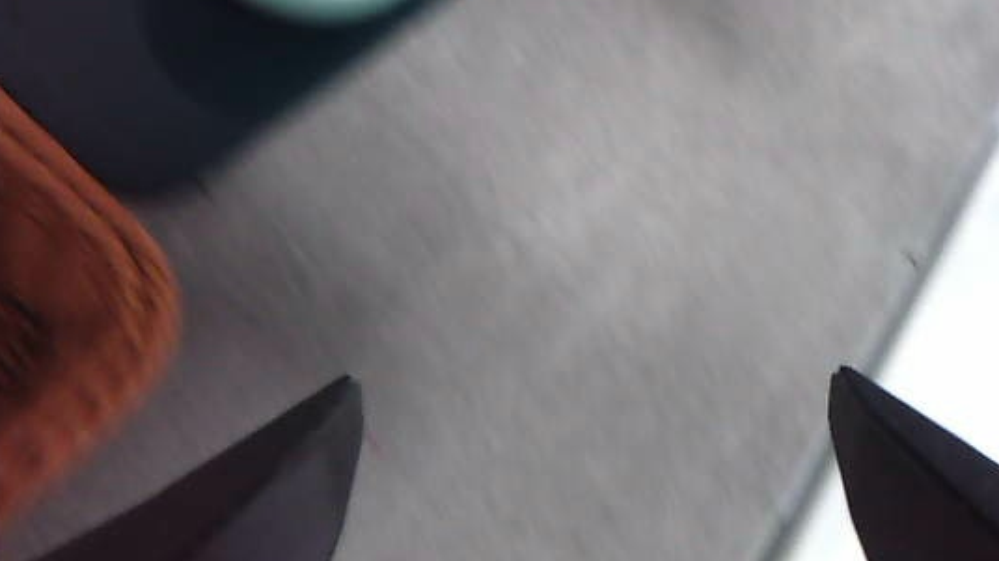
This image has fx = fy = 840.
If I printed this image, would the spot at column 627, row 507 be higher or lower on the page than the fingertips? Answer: lower
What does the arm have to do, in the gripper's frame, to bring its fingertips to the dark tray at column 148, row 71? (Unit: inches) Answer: 6.8 left; 0.0 up; 8.5 forward
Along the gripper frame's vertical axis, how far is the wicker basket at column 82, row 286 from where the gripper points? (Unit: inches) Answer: 1.7 down
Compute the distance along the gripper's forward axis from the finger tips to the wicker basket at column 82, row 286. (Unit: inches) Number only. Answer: 4.7
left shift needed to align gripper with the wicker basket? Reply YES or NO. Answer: YES
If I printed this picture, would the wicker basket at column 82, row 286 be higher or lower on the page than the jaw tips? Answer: higher
